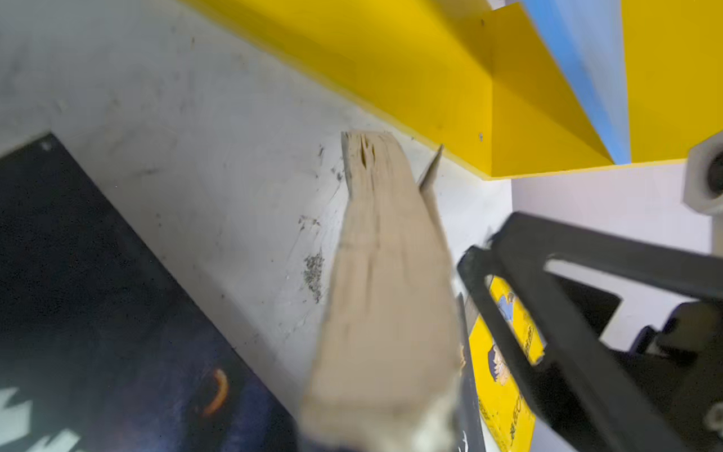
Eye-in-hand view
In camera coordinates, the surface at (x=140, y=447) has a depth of 15 cm.
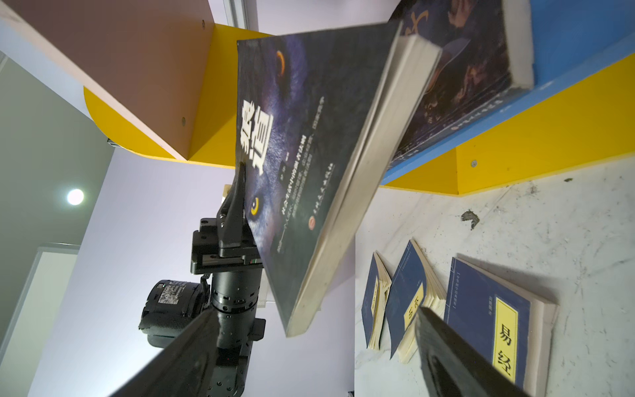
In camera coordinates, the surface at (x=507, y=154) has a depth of 27 cm.
